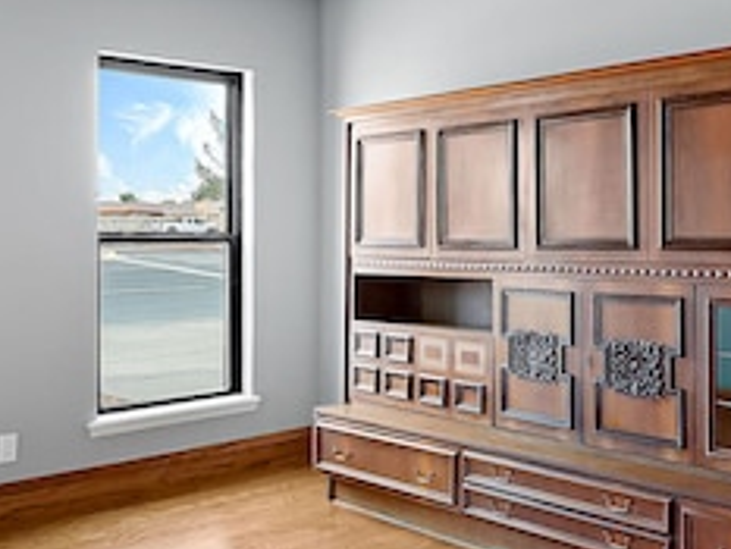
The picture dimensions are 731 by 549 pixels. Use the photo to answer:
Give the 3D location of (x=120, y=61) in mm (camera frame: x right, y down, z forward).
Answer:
(-1214, -1074, 4745)

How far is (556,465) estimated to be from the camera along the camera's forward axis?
3.47 meters

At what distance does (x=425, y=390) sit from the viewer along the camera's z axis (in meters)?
4.21

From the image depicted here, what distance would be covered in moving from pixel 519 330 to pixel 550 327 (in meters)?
0.16

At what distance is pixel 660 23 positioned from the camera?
380 cm

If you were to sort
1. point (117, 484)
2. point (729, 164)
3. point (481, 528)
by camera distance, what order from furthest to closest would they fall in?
1. point (117, 484)
2. point (481, 528)
3. point (729, 164)

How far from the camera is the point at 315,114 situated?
5442 mm

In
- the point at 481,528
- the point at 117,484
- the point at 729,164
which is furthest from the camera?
the point at 117,484

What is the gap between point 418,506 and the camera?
417cm

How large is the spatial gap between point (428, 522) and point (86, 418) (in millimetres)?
1699

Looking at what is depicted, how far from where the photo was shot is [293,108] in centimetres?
534

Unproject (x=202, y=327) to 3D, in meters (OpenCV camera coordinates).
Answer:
(-0.86, 0.28, 5.13)

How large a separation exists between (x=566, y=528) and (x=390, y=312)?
162 cm

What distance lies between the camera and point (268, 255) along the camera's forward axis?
17.2 ft

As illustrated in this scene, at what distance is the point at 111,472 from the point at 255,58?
7.46ft

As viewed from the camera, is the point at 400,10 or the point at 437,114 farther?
the point at 400,10

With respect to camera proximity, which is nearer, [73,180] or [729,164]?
[729,164]

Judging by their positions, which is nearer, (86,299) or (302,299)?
(86,299)

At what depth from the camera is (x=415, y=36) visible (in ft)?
16.0

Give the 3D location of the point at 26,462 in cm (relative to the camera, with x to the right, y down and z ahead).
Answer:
(-152, 84, 438)

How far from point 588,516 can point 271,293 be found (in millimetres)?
2443

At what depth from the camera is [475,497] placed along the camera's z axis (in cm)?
378

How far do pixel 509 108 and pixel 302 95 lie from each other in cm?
190
